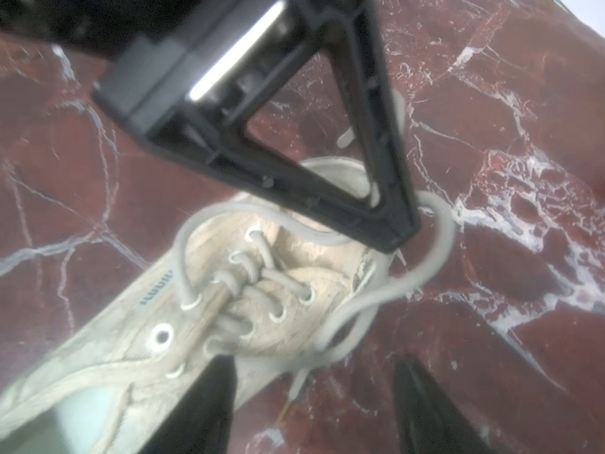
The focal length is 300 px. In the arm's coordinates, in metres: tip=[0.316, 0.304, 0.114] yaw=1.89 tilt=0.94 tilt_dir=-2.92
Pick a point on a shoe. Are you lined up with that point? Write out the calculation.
Shoe: at (258, 285)
Spot straight below the gripper: (297, 366)
Error right in the picture ≈ -0.022 m
Error up in the picture ≈ 0.033 m
Picture right, in the arm's axes = (cos(yaw), sin(yaw)) = (cos(1.89), sin(1.89)) = (-0.314, 0.949)
Picture up, in the arm's axes = (-sin(yaw), cos(yaw)) = (-0.949, -0.314)
Move = error right * picture right + error up * picture up = -0.022 * (-0.314, 0.949) + 0.033 * (-0.949, -0.314) = (-0.024, -0.031) m
Target = tip + move = (0.316, 0.304) + (-0.024, -0.031) = (0.292, 0.273) m
Distance to move = sqrt((-0.024)^2 + (-0.031)^2) = 0.039 m
Lined up (within 0.02 m)? 0.039 >= 0.02, so no
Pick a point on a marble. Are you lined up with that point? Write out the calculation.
Marble: at (562, 328)
Spot straight below the gripper: (297, 366)
Error right in the picture ≈ 0.186 m
Error up in the picture ≈ 0.023 m
Picture right, in the arm's axes = (cos(yaw), sin(yaw)) = (cos(1.89), sin(1.89)) = (-0.314, 0.949)
Picture up, in the arm's axes = (-sin(yaw), cos(yaw)) = (-0.949, -0.314)
Move = error right * picture right + error up * picture up = 0.186 * (-0.314, 0.949) + 0.023 * (-0.949, -0.314) = (-0.080, 0.169) m
Target = tip + move = (0.316, 0.304) + (-0.080, 0.169) = (0.236, 0.473) m
Distance to move = sqrt((-0.080)^2 + 0.169^2) = 0.187 m
Lined up (within 0.02 m)? 0.187 >= 0.02, so no
